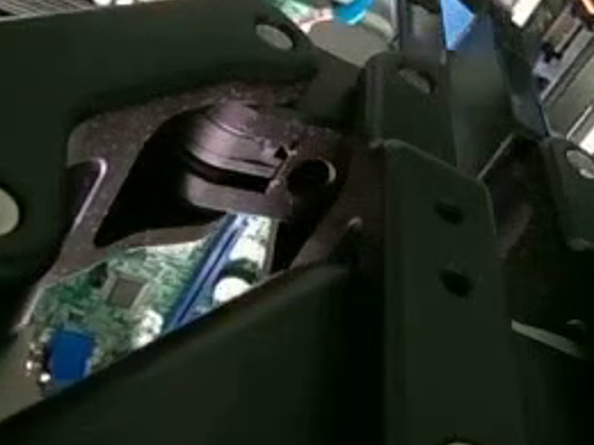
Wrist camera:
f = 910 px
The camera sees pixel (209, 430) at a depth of 71 millimeters.
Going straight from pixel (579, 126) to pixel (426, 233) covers 167 millimeters.
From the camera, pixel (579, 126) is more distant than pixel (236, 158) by 131 millimeters.
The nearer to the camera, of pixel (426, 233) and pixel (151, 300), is pixel (426, 233).
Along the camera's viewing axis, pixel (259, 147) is 109 millimeters out.
